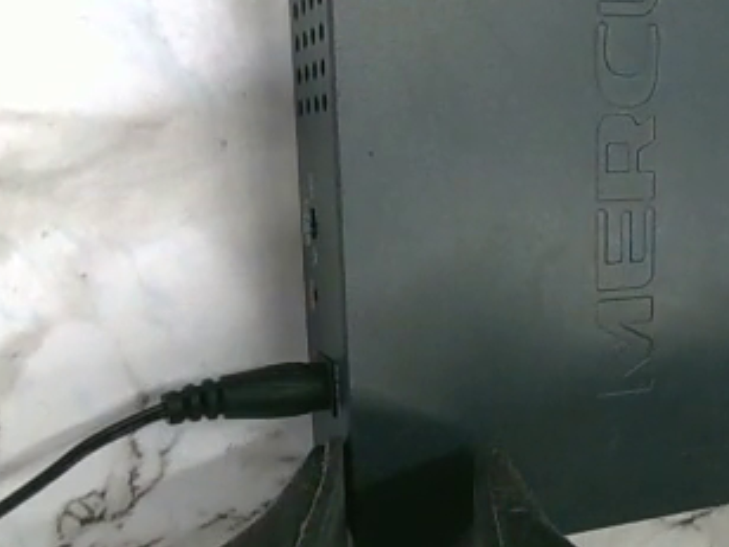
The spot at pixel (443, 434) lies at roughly fourteen centimetres from the camera.
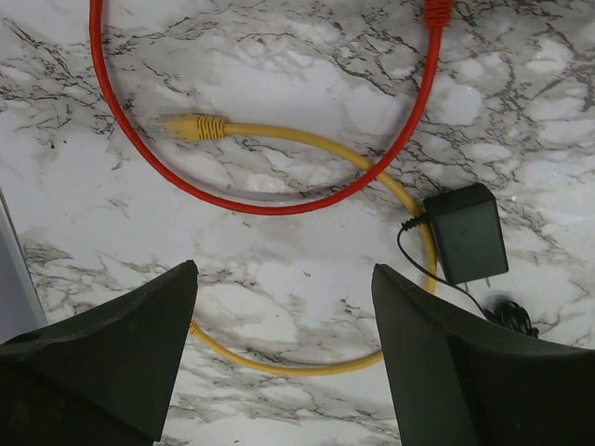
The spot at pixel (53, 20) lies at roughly twenty centimetres from the camera.
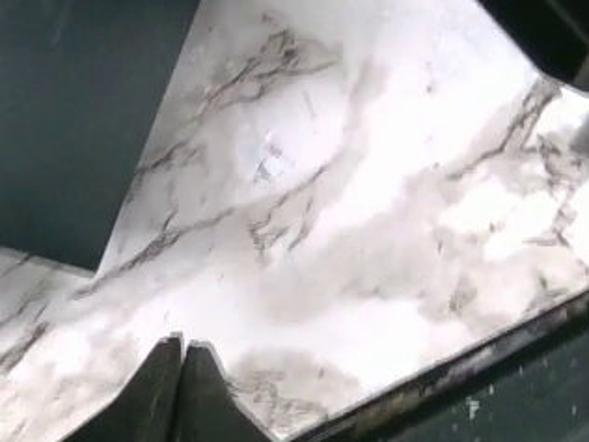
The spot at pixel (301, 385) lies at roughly twenty-two centimetres from the camera.
